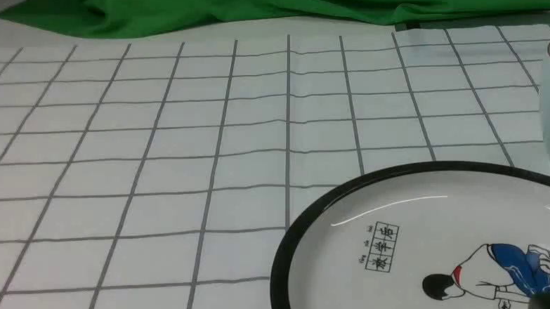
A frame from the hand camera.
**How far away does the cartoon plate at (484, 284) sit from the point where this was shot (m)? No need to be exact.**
It's 0.30 m away.

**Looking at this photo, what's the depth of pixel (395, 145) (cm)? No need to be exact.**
I'd estimate 42 cm.

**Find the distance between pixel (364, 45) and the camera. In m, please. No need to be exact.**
0.57 m, roughly.

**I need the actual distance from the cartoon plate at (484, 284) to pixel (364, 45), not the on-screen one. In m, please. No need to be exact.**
The distance is about 0.31 m.

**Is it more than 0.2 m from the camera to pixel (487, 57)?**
yep

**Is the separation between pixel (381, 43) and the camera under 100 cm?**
yep

